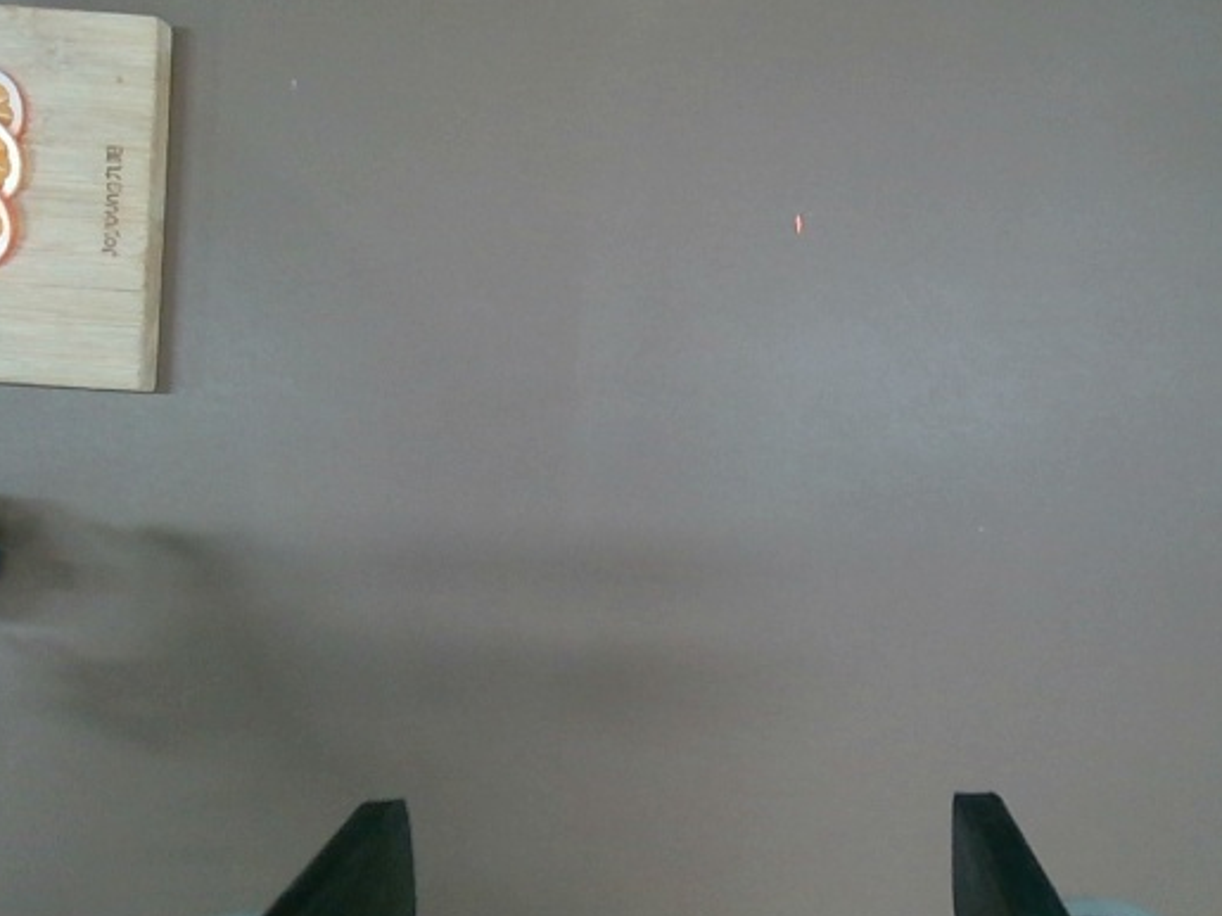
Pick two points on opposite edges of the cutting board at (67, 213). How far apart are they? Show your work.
Physical span ≈ 23.4 cm
Endpoints: (61, 385), (75, 13)
Apparent span = √((75 - 61)² + (385 - 13)²) = 372 px
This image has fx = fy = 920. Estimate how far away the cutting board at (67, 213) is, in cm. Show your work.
Distance = focal length × physical span / apparent span = 920 × 23.4 / 372 = 57.9 cm
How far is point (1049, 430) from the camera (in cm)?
59.5
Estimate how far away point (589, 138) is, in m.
0.591
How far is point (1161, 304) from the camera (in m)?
0.592
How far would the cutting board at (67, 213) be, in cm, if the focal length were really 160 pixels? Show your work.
Distance = focal length × physical span / apparent span = 160 × 23.4 / 372 = 10.1 cm
